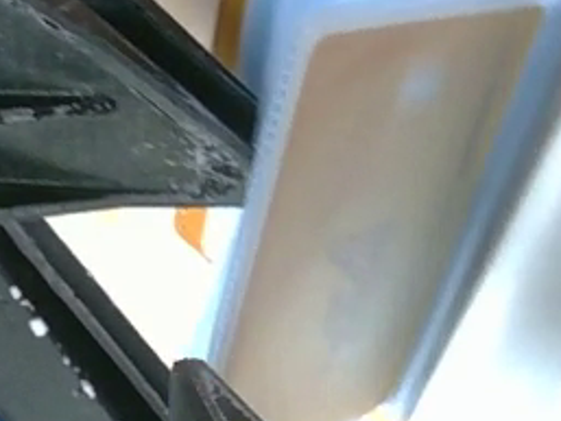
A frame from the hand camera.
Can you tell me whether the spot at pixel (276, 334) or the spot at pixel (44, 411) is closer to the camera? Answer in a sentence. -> Looking at the spot at pixel (276, 334) and the spot at pixel (44, 411), what sits nearer the lens is the spot at pixel (276, 334).
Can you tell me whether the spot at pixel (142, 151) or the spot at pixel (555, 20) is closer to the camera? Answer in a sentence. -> Looking at the spot at pixel (142, 151) and the spot at pixel (555, 20), what sits nearer the lens is the spot at pixel (555, 20).
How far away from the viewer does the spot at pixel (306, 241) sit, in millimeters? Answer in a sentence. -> Along the camera's viewing axis, the spot at pixel (306, 241) is 159 millimeters out.
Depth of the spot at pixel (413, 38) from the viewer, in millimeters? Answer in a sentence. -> Looking through the camera, the spot at pixel (413, 38) is about 148 millimeters away.
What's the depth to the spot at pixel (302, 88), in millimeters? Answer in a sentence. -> The spot at pixel (302, 88) is at a depth of 142 millimeters.
